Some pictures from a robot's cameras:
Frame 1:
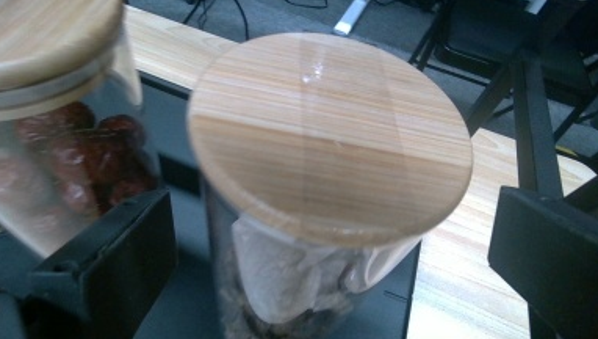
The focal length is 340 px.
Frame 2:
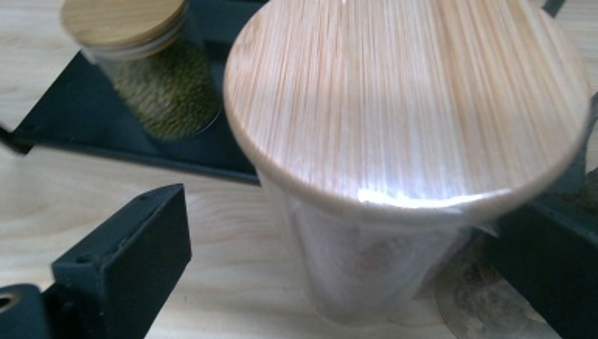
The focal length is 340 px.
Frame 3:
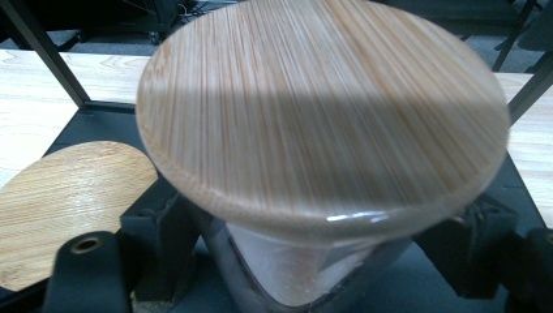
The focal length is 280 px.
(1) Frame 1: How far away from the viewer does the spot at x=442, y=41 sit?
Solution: 86.8 centimeters
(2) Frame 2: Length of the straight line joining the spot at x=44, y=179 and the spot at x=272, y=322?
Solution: 18.9 centimeters
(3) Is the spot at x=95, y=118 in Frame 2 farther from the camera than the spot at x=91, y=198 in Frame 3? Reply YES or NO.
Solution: YES
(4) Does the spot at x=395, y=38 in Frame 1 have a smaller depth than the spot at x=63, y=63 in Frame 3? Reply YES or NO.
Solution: NO
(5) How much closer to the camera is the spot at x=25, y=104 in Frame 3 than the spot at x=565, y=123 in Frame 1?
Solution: 74.9 centimeters
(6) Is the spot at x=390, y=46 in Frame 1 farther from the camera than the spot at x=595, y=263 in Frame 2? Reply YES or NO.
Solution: YES
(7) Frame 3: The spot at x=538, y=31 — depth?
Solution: 115.8 centimeters
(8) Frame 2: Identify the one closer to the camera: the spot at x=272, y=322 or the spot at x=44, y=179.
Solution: the spot at x=272, y=322
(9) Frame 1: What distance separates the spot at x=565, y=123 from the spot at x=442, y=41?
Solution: 50.8 centimeters
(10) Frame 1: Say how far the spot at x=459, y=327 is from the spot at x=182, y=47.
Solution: 39.6 centimeters
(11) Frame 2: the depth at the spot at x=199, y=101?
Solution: 22.7 centimeters
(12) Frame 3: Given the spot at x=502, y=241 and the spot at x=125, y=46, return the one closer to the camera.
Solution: the spot at x=502, y=241
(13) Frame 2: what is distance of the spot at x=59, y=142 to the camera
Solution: 24.7 centimeters
